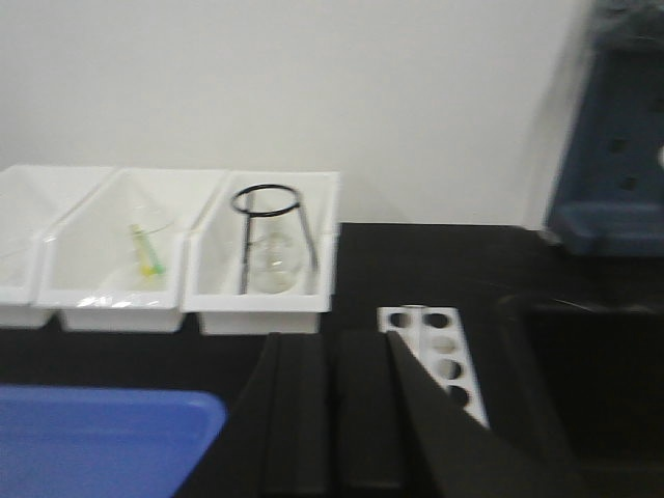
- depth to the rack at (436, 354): 0.42 m.
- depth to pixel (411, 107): 0.72 m.
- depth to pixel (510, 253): 0.73 m.
